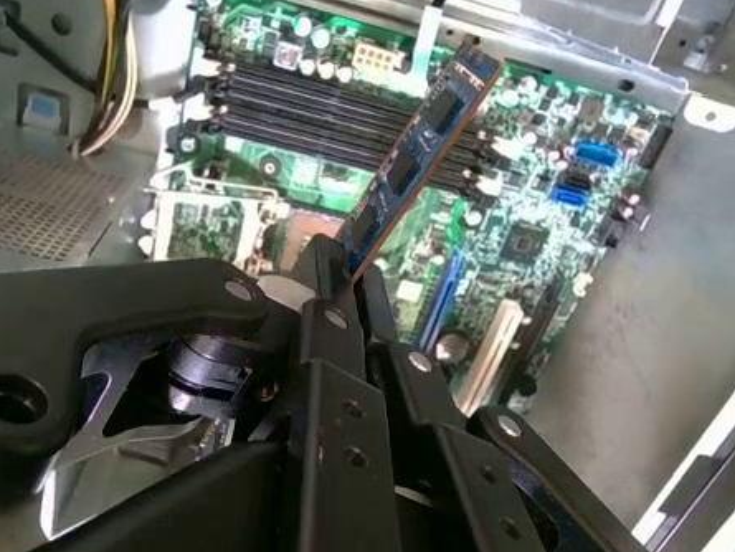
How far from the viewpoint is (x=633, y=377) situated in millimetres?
337

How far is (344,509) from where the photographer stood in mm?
72

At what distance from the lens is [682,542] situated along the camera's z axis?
0.873ft

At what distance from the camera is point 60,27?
312mm

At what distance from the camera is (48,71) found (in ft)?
1.046

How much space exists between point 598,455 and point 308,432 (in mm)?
304

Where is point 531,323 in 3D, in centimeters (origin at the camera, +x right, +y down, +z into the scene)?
(9.6, 2.8, 39.4)

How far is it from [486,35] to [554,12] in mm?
51

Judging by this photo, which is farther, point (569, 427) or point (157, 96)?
point (569, 427)

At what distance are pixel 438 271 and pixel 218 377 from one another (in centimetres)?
27.7

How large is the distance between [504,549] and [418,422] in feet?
0.098

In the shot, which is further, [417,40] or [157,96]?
[157,96]

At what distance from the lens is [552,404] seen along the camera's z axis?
404mm

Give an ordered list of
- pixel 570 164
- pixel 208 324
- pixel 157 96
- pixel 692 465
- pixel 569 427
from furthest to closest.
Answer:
pixel 569 427, pixel 570 164, pixel 157 96, pixel 692 465, pixel 208 324

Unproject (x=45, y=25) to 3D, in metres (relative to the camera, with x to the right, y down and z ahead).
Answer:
(-0.157, -0.122, 0.309)

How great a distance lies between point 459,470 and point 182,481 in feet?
0.123

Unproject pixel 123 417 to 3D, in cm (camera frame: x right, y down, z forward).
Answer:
(-3.8, 2.2, 9.8)

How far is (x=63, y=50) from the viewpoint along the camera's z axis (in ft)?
1.034

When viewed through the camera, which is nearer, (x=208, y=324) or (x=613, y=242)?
(x=208, y=324)

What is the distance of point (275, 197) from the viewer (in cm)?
34.3

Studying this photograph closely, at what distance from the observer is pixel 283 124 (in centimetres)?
32.6

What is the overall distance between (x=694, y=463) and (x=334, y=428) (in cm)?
21.6

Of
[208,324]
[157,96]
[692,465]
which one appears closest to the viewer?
[208,324]
